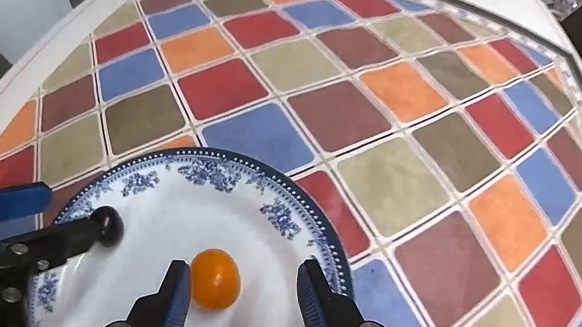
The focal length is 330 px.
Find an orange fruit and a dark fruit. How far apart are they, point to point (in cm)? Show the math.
Orange fruit: at (216, 278), depth ≈ 17.4 cm
Dark fruit: at (111, 223), depth ≈ 20.2 cm
Offset in the image plane ≈ 7.8 cm
Depth offset = 20.2 - 17.4 = 2.8 cm
Total distance = sqrt(offset in the image plane^2 + depth offset^2) = sqrt(7.8^2 + 2.8^2) = 8.3 cm
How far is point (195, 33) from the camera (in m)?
0.344
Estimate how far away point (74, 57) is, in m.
0.355
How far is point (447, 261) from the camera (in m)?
0.185
